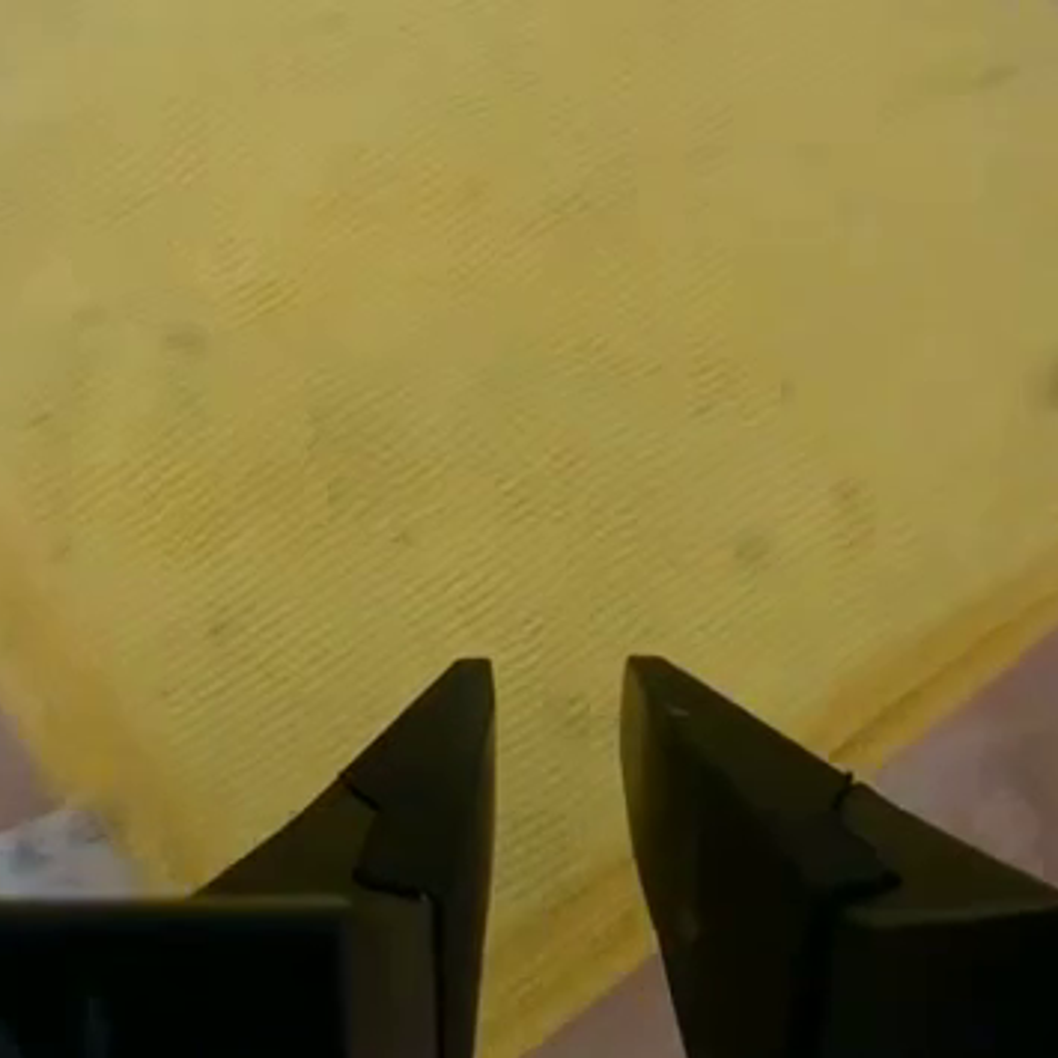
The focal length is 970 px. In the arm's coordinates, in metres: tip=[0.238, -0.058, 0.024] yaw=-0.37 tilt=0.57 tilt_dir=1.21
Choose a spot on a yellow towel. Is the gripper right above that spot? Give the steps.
Yellow towel: pixel (377, 338)
Where the gripper would land: (528, 722)
Offset right in the picture: about -0.022 m
Offset up in the picture: about 0.060 m
Picture right, in the arm's axes = (cos(yaw), sin(yaw)) = (cos(-0.37), sin(-0.37)) = (0.932, -0.362)
Picture up, in the arm's axes = (-sin(yaw), cos(yaw)) = (0.362, 0.932)
Move = offset right * picture right + offset up * picture up = -0.022 * (0.932, -0.362) + 0.060 * (0.362, 0.932) = (0.001, 0.064) m
Target = tip + move = (0.238, -0.058) + (0.001, 0.064) = (0.239, 0.006) m
Distance to move = sqrt(0.001^2 + 0.064^2) = 0.064 m
Lined up (within 0.02 m)? 0.064 >= 0.02, so no
